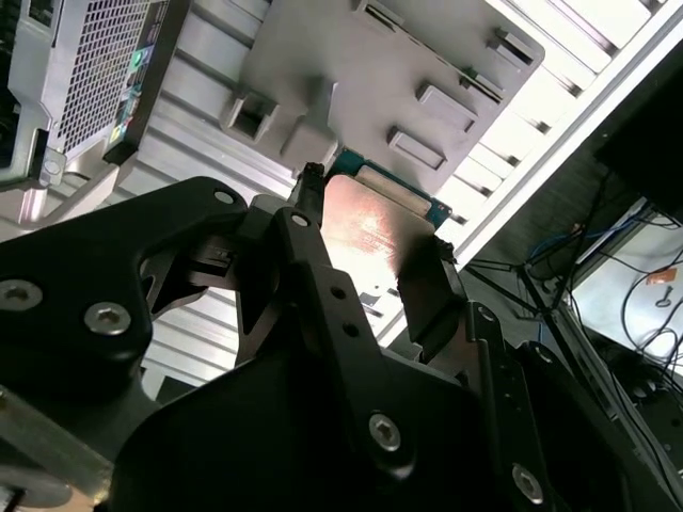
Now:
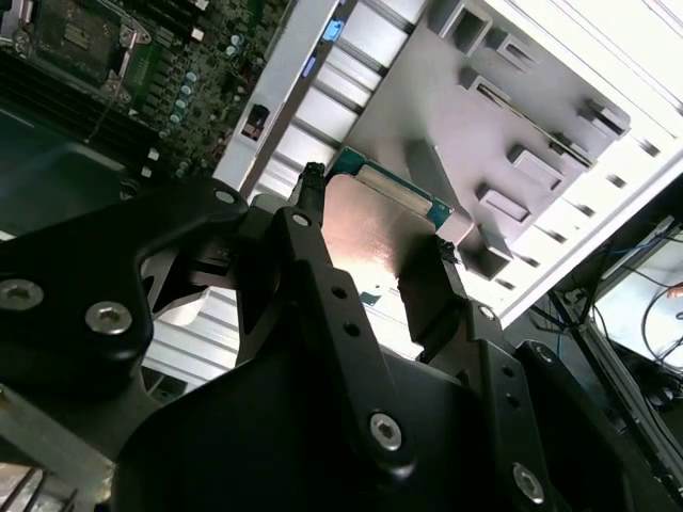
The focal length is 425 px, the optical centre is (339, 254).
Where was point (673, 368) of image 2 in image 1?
[655, 358]
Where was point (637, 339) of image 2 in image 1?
[617, 328]
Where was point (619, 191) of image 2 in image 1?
[543, 137]
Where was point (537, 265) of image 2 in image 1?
[464, 222]
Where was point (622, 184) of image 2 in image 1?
[546, 128]
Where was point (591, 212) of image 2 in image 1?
[517, 162]
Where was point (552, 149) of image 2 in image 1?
[461, 86]
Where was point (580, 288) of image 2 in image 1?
[557, 276]
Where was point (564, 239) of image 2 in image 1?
[489, 192]
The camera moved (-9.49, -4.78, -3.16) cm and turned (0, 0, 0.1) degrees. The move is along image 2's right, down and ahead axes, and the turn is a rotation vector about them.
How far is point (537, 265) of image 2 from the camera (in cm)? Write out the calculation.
In image 1: (464, 222)
Lens distortion: small
With the camera's turn undone = (464, 222) rotated by (0, 0, -0.1) degrees = (464, 222)
Shift in x = 464 − 537 = -73 px
Pixels from centre = 464 − 339 = 125 px
Depth = (focal length × move right − pixels from centre × move ahead) / shift = (425 × (-9.49) − 125 × (-3.16)) / (-73) = (-4033.25 − (-395)) / (-73) = -3638.25 / (-73) = 49.8 cm
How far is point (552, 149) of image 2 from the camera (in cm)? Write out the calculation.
In image 1: (461, 86)
Lens distortion: small
With the camera's turn undone = (461, 86) rotated by (0, 0, -0.1) degrees = (461, 86)
Shift in x = 461 − 552 = -91 px
Pixels from centre = 461 − 339 = 122 px
Depth = (focal length × move right − pixels from centre × move ahead) / shift = (425 × (-9.49) − 122 × (-3.16)) / (-91) = (-4033.25 − (-385.52)) / (-91) = -3647.73 / (-91) = 40.1 cm
